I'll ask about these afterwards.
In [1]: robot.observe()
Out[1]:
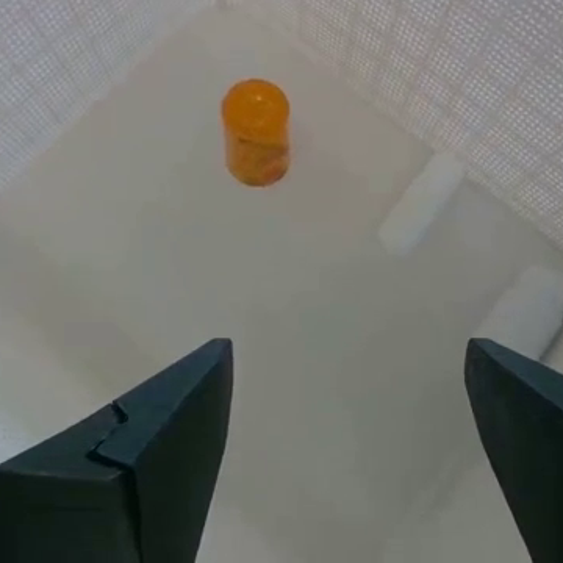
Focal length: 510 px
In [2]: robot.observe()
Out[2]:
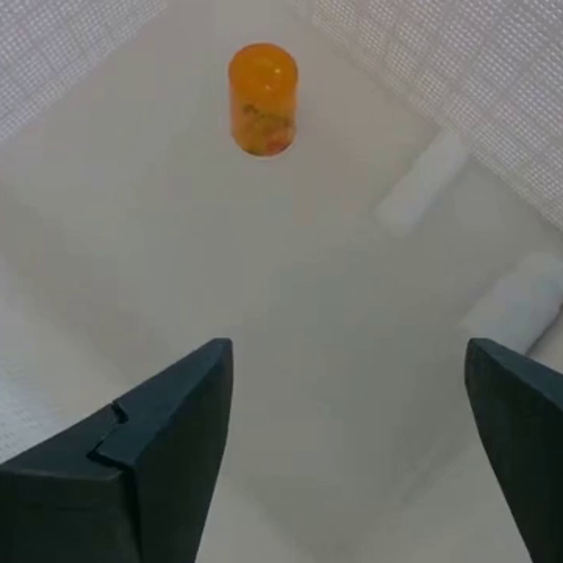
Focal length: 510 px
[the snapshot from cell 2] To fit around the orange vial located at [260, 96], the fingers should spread 4cm.
